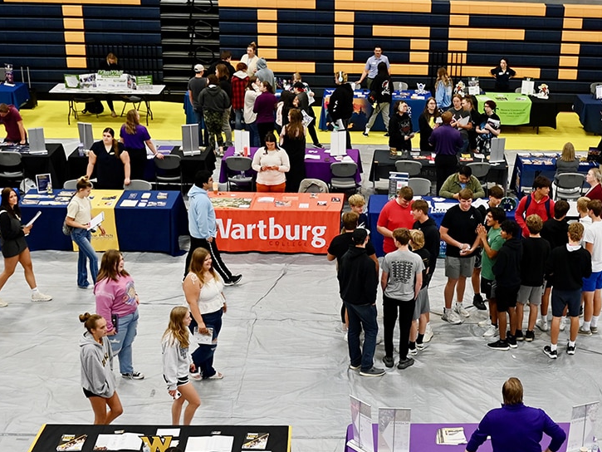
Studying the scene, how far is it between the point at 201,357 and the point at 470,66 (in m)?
13.1

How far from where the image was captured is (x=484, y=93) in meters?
18.8

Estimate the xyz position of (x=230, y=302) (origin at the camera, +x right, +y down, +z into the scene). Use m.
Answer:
(-0.71, 0.79, 10.57)

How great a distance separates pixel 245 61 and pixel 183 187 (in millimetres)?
4424

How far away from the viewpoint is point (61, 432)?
694cm

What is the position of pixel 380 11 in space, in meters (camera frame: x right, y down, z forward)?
(1.58, -4.24, 19.88)

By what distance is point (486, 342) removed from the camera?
9.51 meters

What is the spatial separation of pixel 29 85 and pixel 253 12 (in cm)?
474

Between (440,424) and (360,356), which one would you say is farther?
(360,356)

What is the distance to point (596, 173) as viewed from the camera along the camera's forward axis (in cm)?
1045

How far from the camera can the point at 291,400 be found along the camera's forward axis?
8.57 metres

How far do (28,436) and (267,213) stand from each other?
439cm

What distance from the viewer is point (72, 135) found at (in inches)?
717

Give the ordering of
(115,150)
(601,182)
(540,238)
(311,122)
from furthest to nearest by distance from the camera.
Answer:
(311,122)
(115,150)
(601,182)
(540,238)

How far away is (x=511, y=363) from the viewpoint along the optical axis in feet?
29.8

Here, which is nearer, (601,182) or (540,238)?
(540,238)

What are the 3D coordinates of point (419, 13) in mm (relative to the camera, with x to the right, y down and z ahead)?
(2349, -4194, 19805)

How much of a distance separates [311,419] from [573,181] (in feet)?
19.8

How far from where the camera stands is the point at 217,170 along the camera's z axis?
15.5 m

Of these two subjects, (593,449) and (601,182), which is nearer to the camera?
(593,449)

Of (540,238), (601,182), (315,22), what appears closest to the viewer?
(540,238)

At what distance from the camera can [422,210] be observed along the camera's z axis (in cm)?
922

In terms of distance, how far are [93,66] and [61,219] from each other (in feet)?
31.5
